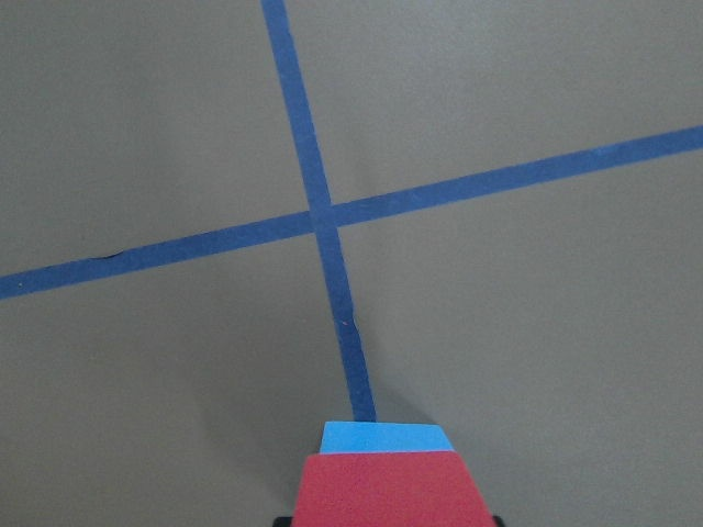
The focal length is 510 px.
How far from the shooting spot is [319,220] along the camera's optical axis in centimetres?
22.5

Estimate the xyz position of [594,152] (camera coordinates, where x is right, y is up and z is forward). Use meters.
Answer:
(0.107, 0.050, 0.224)

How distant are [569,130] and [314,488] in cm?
18.0

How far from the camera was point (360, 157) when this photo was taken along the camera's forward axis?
22.5 centimetres

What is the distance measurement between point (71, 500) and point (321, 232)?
0.536ft

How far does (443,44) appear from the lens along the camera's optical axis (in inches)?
8.86

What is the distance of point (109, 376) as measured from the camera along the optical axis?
0.743 ft

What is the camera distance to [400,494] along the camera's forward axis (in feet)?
0.470

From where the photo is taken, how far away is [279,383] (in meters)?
0.225

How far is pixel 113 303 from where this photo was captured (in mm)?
227

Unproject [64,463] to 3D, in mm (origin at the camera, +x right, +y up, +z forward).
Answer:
(-128, -88, 227)

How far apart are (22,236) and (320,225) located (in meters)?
0.134

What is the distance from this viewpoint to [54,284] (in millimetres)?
227

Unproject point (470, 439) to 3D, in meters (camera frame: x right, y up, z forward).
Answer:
(0.052, -0.076, 0.224)

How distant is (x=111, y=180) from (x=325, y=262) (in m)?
0.102

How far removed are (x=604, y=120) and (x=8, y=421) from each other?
0.297 meters

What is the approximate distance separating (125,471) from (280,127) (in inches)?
6.60

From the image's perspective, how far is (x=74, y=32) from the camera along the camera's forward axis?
22.8 centimetres
